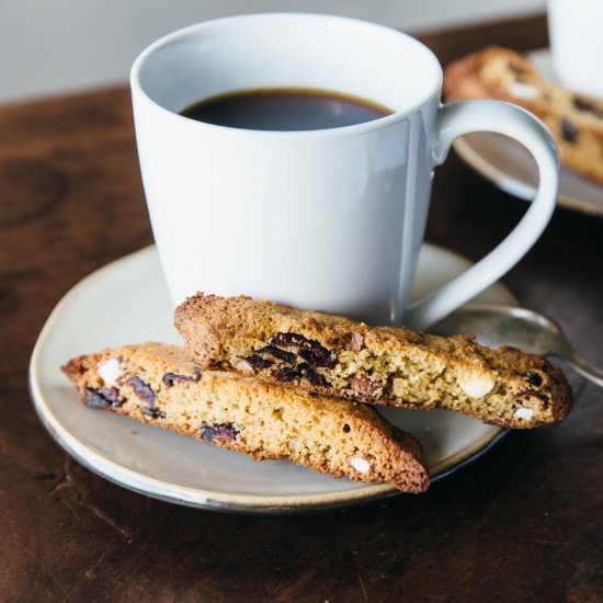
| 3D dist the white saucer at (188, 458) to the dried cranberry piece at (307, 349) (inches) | 1.8 |
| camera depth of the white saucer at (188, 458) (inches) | 13.9 |
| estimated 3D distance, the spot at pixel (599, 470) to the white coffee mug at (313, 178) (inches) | 4.6 |
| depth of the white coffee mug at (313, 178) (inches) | 13.6 |
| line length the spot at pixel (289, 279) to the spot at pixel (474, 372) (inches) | 2.3 |
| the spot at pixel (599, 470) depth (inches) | 14.7 |
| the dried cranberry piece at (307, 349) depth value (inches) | 13.4 |
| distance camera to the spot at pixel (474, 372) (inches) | 13.7 |
